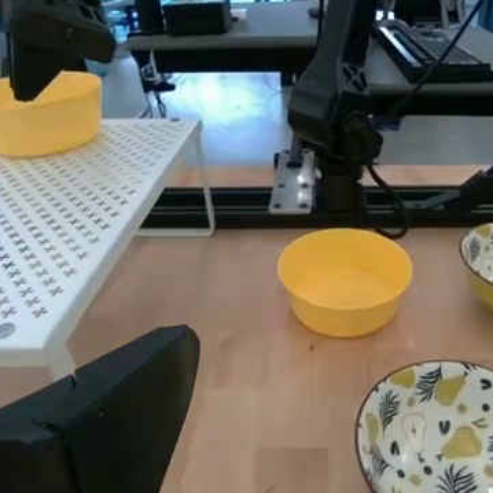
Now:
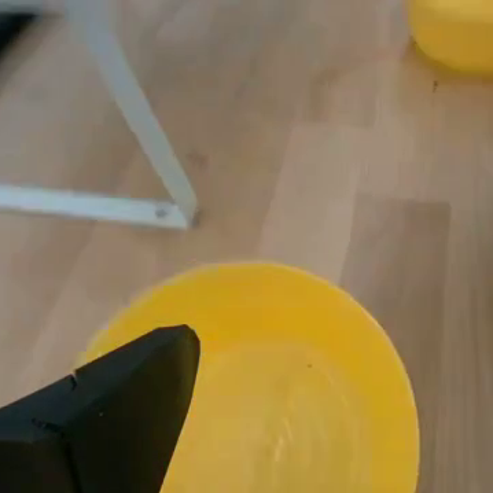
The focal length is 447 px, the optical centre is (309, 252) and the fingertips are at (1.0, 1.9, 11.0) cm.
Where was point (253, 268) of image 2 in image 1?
out of view
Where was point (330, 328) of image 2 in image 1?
out of view
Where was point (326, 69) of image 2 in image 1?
[228, 338]
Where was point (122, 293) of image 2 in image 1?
out of view
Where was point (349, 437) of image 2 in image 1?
out of view
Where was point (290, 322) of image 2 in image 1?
out of view
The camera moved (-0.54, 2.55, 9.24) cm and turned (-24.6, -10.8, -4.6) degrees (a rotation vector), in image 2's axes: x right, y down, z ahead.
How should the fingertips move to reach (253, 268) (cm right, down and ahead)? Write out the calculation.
Match in image 1: out of view, so can't triangulate
Depth by eye ~ 17.6 cm
Right of the camera = (x - centre x) * depth / focal length = (253 - 309) * 17.6 / 447 = -2.2 cm
Down from the camera = (y - centre y) * depth / focal length = (268 - 252) * 17.6 / 447 = 0.6 cm
Offset = (right, down, depth) - fingertips = (-2.2, 0.6, 17.6) - (1.0, 1.9, 11.0) = (-3.2, -1.3, 6.6) cm
Would the fingertips close on that exact spot? no
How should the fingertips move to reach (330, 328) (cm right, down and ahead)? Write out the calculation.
Match in image 1: out of view, so can't triangulate
Depth by eye ~ 17.9 cm
Right of the camera = (x - centre x) * depth / focal length = (330 - 309) * 17.9 / 447 = 0.8 cm
Down from the camera = (y - centre y) * depth / focal length = (328 - 252) * 17.9 / 447 = 3.0 cm
Offset = (right, down, depth) - fingertips = (0.8, 3.0, 17.9) - (1.0, 1.9, 11.0) = (-0.2, 1.1, 6.9) cm
Would the fingertips close on that exact spot? no
